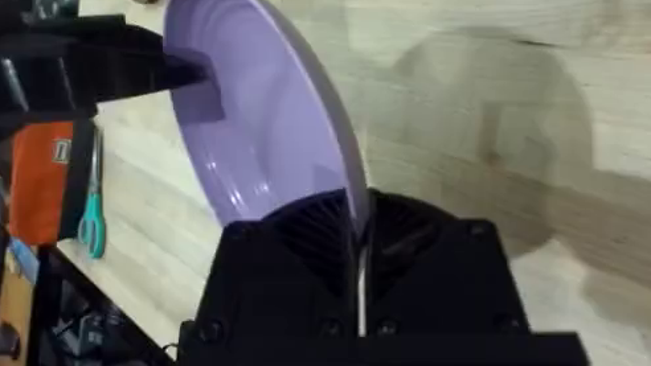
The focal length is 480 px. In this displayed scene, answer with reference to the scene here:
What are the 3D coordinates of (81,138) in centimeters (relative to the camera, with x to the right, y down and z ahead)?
(-39.9, -7.5, 81.5)

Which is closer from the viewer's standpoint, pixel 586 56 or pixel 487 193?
pixel 586 56

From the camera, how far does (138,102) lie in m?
0.712

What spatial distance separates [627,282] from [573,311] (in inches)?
1.58

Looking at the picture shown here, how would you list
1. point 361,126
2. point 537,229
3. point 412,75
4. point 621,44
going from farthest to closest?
point 361,126, point 412,75, point 537,229, point 621,44

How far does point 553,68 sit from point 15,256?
1686 millimetres

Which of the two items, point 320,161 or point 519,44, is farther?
point 519,44

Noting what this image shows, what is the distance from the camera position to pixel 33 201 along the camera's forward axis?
0.819 metres

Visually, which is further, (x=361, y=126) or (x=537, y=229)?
(x=361, y=126)

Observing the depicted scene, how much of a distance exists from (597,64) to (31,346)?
1.714 m

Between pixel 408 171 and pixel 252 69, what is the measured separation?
7.98 inches

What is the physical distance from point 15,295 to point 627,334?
173.6 cm

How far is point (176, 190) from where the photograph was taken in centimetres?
64.9

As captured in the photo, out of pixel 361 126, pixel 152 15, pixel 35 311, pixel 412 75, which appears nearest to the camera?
pixel 412 75

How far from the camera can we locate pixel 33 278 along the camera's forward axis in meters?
1.451

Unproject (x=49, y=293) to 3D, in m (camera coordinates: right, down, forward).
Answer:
(-0.816, 0.328, 1.506)

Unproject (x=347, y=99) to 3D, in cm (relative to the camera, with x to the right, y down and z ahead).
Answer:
(2.0, -7.7, 43.9)

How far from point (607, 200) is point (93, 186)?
769 millimetres

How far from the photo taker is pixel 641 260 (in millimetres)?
285

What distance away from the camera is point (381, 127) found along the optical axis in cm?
41.3

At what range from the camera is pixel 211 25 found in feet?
0.750

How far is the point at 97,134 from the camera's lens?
81.2 centimetres

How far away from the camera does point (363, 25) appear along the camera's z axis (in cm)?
42.2
